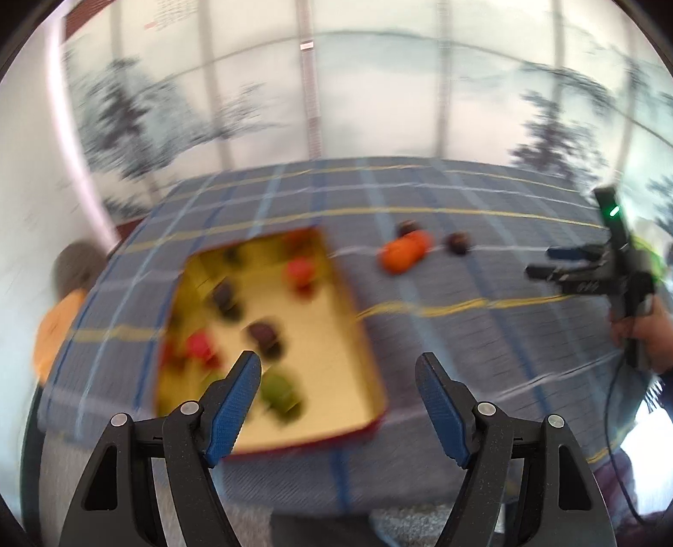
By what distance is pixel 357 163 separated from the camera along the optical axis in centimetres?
62.6

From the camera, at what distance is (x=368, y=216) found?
1.376 feet

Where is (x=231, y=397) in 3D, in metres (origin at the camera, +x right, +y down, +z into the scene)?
(-0.036, 0.042, 0.077)

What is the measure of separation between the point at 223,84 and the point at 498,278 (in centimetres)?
121.4

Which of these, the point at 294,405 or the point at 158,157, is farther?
the point at 158,157

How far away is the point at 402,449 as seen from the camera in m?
0.168

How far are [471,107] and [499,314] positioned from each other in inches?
36.31

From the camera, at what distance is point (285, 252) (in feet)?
1.076

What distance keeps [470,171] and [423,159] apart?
0.439 ft

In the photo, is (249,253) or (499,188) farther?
(499,188)

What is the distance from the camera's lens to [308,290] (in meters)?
0.297

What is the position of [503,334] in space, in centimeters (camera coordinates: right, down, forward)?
(17.9, 6.4, 23.6)

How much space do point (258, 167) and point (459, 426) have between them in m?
0.731

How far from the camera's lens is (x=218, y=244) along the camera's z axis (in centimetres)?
39.1

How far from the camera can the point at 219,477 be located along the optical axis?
15.1 cm

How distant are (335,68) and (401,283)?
84.9cm

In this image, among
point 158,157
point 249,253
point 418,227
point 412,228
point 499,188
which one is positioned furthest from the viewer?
point 158,157

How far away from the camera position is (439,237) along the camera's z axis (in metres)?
0.371

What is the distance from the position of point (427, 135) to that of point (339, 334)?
94.6 centimetres

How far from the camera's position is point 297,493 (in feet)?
0.476

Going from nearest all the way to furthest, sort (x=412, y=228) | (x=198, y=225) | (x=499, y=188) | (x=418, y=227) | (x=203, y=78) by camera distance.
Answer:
1. (x=412, y=228)
2. (x=418, y=227)
3. (x=198, y=225)
4. (x=499, y=188)
5. (x=203, y=78)

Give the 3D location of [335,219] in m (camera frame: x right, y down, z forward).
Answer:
(-0.002, -0.086, 0.417)

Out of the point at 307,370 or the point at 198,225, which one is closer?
the point at 307,370
